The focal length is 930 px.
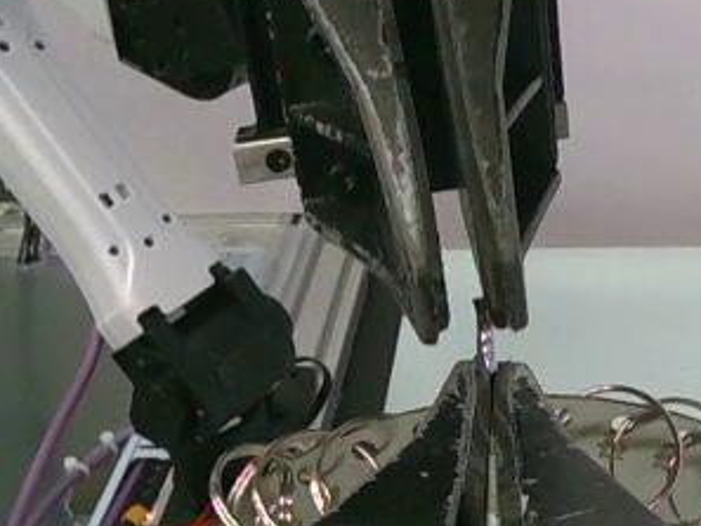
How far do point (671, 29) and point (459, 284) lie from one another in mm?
254

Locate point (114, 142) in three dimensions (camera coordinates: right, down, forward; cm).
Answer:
(-12.5, -6.5, 52.5)

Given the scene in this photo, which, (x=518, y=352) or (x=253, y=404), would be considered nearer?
(x=253, y=404)

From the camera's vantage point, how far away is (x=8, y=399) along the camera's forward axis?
2.349ft

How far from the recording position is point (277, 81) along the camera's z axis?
0.230 meters

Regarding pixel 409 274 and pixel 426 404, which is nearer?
pixel 409 274

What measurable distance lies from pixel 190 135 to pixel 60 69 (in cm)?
30.1

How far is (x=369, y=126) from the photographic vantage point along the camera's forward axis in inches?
6.62

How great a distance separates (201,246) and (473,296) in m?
0.249

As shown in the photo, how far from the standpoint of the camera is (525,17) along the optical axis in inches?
8.22

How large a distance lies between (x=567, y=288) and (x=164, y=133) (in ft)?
1.213

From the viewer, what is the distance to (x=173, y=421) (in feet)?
1.716

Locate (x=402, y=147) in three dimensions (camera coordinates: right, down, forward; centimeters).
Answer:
(1.0, -2.0, 16.4)

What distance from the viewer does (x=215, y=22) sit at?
12.65 inches

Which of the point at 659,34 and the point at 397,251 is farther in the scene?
the point at 659,34

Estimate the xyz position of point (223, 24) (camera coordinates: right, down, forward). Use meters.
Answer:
(-0.041, -0.080, 0.320)

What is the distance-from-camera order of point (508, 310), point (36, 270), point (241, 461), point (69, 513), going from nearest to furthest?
point (508, 310), point (241, 461), point (69, 513), point (36, 270)

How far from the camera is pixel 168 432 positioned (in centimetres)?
53.1

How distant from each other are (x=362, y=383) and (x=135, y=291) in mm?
209

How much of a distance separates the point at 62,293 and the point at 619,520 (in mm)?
782

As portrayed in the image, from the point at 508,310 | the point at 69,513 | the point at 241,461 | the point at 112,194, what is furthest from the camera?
the point at 69,513

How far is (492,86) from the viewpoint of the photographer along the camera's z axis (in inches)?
6.62

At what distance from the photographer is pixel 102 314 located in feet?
1.686
